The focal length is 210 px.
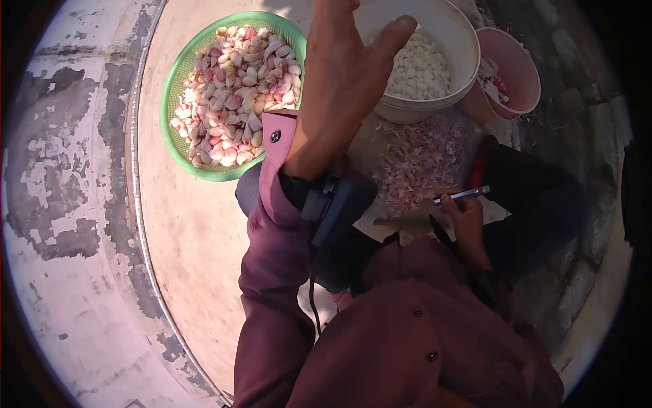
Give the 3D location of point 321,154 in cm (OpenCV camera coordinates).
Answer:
(0.1, -2.9, 15.2)

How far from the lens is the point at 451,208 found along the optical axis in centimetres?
30.0

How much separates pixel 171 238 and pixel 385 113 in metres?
1.498

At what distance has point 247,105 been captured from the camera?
33.2cm

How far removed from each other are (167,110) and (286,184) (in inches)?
17.30

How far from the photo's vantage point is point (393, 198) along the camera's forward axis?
67.8 centimetres

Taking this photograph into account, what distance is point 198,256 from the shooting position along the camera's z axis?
109.8cm

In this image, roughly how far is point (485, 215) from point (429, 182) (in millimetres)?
276

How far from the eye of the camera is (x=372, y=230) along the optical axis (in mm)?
727

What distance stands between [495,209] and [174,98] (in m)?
1.039

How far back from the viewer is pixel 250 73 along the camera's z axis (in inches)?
13.50

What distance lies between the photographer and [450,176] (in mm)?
597

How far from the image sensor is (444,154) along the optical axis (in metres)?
0.572

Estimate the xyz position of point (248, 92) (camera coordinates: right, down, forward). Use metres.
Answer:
(-0.136, -0.193, 0.343)

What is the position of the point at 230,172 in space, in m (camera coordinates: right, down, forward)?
(-0.168, -0.040, 0.363)

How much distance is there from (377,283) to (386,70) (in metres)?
0.332

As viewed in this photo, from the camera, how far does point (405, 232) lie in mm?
689
